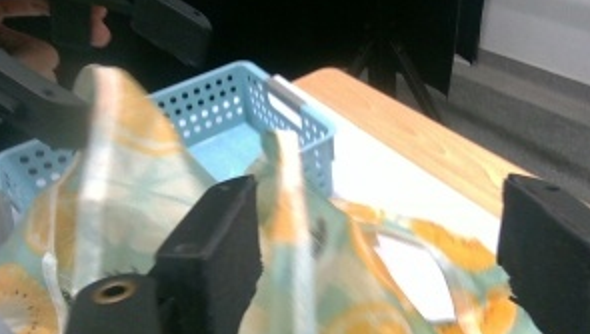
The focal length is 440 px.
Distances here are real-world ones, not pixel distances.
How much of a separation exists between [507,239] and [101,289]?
0.081 metres

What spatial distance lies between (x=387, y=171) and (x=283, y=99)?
14.1 cm

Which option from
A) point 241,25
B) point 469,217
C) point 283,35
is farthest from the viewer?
point 283,35

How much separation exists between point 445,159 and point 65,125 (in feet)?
1.423

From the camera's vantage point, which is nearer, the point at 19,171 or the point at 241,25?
the point at 19,171

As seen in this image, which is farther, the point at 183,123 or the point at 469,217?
the point at 183,123

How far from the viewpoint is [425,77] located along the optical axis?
1507 mm

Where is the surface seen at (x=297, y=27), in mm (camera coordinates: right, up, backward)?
(11, 459, -1449)

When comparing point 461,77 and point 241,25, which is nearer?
point 241,25

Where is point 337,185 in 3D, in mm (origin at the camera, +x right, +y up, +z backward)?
(48, -20, -481)

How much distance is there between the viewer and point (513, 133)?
1.476m

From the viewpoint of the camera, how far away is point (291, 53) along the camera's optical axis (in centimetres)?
150.3

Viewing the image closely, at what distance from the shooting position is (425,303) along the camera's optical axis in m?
0.343

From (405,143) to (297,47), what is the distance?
102.6cm

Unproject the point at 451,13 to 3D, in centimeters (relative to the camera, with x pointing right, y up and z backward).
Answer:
(47.2, 46.5, -128.2)

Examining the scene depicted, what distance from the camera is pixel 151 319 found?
57mm

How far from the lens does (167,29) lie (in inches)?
8.69

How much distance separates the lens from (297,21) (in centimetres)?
143.7

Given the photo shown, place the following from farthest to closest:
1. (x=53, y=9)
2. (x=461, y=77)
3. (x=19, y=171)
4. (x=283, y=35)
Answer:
(x=461, y=77) → (x=283, y=35) → (x=19, y=171) → (x=53, y=9)

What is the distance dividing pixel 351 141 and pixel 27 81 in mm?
417

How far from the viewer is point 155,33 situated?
8.82 inches

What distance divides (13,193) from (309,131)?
29.6cm

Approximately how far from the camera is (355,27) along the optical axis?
1.587 m
